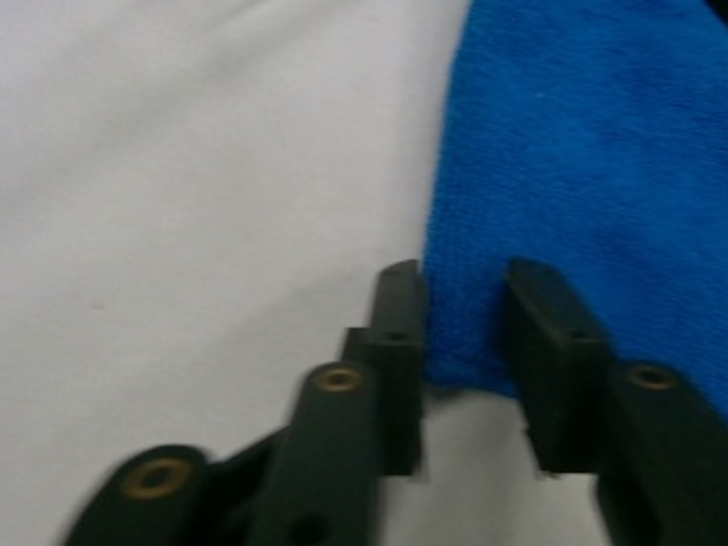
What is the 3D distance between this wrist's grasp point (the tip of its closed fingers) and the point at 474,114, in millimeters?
46

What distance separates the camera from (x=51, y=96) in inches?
5.09

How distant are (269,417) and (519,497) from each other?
0.056 m

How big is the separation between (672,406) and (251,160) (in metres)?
0.106

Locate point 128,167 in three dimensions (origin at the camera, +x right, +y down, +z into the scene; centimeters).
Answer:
(-5.6, -2.5, 12.4)

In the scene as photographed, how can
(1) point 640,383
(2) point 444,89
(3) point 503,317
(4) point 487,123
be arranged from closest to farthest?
1. (1) point 640,383
2. (3) point 503,317
3. (4) point 487,123
4. (2) point 444,89

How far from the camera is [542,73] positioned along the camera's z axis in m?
0.126

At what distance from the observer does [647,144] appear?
12.0 centimetres

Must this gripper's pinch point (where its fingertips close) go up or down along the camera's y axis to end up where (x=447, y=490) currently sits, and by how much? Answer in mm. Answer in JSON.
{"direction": "down", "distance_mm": 38}

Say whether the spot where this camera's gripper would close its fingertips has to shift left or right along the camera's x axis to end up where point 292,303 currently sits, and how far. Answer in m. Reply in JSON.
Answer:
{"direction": "left", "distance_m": 0.037}

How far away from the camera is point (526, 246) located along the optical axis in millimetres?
102

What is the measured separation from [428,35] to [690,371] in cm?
11.8

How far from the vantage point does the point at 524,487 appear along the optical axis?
0.103 meters

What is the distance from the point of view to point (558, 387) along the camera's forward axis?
0.226 ft

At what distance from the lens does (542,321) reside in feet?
0.245

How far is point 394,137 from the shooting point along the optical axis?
5.28 inches

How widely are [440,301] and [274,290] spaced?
0.131ft

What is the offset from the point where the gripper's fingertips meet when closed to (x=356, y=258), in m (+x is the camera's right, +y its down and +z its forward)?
(-0.022, -0.011, 0.008)

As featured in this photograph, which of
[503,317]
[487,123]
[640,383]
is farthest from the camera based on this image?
[487,123]

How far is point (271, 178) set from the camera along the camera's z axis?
0.126 m

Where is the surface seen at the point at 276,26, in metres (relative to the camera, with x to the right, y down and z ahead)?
(-0.025, -0.071, 0.145)

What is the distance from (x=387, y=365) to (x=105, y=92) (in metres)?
0.109

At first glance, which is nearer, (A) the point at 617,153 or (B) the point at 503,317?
(B) the point at 503,317

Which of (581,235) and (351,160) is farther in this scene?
(351,160)

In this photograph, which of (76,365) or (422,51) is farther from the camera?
(422,51)

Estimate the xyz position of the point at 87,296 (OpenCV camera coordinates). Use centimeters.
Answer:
(-5.9, 0.5, 11.1)

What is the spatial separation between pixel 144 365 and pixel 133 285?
1.8cm
